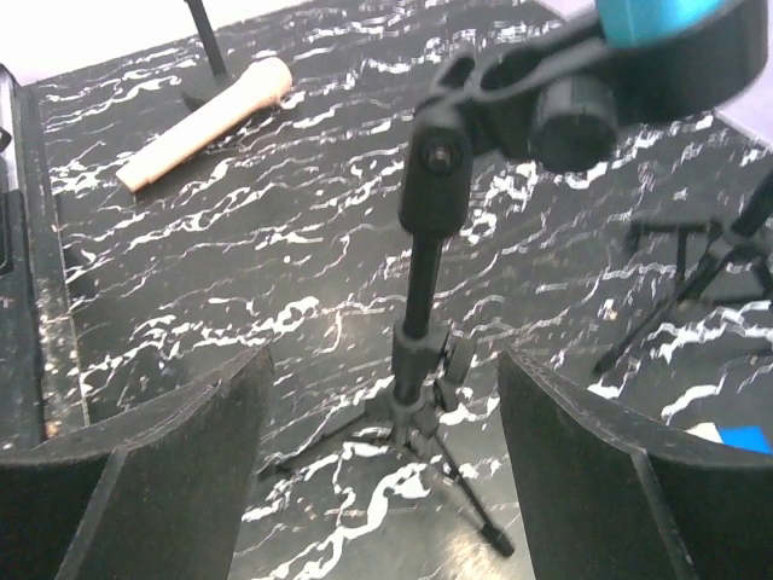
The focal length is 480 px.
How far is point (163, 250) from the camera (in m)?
0.46
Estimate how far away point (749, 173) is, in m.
0.48
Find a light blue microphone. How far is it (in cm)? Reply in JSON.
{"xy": [632, 23], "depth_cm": 9.5}
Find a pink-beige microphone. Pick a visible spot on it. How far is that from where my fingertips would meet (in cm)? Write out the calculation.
Where the fingertips would meet: pixel (382, 358), depth ≈ 14.9 cm
Pink-beige microphone: pixel (263, 83), depth ≈ 55.6 cm
Forward = object depth − fingertip depth = 55.6 − 14.9 = 40.7 cm
Right of the fingertips ≈ -14.4 cm
Down from the fingertips ≈ -26.8 cm
Straight-line distance = √(forward² + right² + down²) = √(40.7² + (-14.4)² + (-26.8)²) = 50.8 cm
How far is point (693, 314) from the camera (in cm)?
38.9
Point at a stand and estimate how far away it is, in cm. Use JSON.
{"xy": [737, 242], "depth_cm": 30.6}
